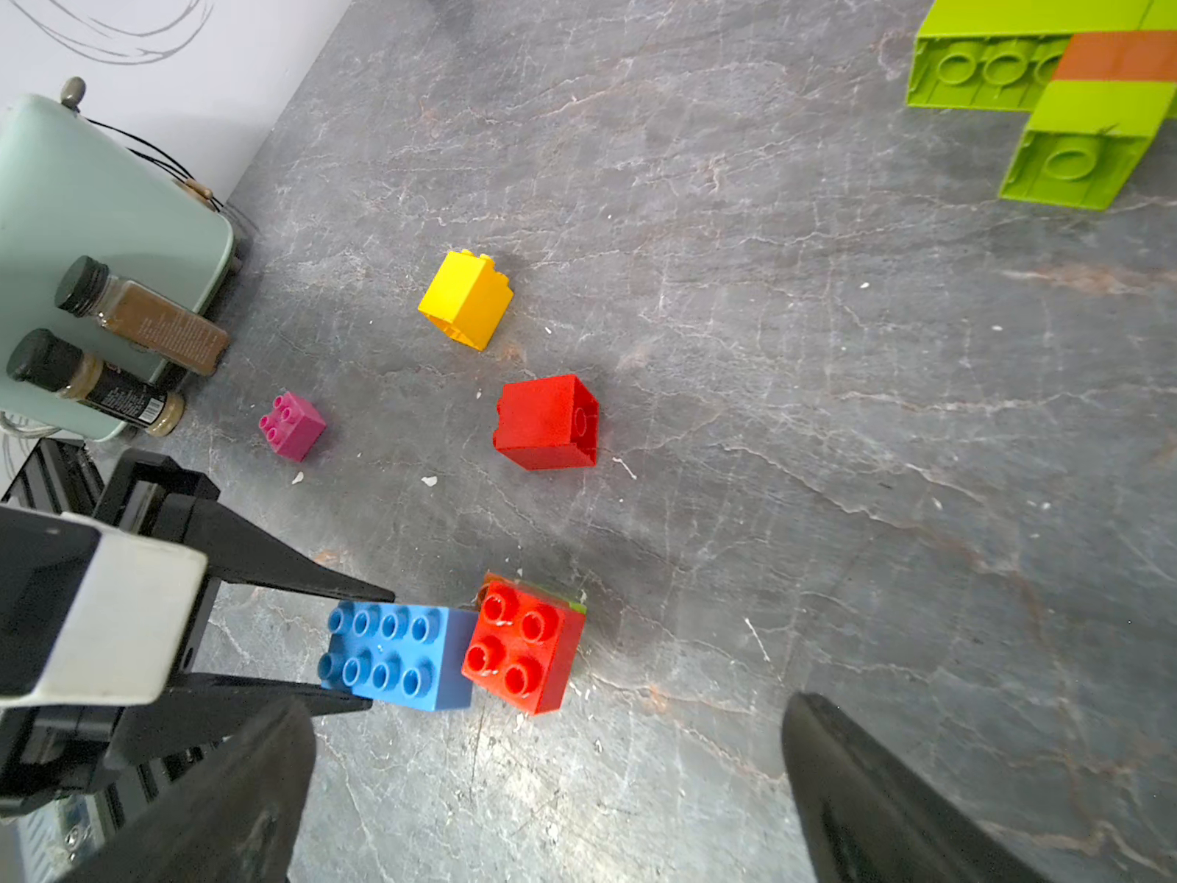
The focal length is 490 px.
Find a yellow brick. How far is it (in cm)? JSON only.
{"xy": [465, 302], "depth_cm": 27.5}
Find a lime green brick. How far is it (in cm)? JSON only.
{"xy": [1092, 126], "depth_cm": 16.0}
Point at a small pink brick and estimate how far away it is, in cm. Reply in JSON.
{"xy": [293, 424], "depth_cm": 33.0}
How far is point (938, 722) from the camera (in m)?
0.155
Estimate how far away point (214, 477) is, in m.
0.387
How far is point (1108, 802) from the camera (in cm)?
13.5
